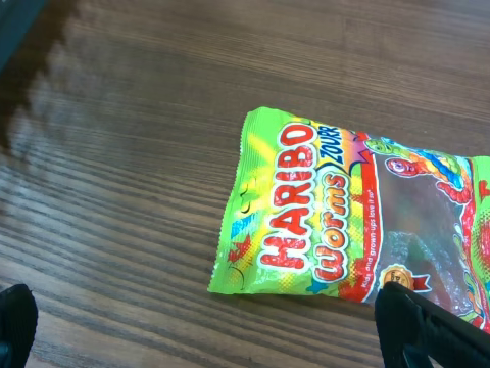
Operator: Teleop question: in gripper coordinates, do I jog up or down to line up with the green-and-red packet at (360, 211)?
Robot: down
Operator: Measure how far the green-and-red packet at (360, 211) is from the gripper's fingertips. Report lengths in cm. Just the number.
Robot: 12.5
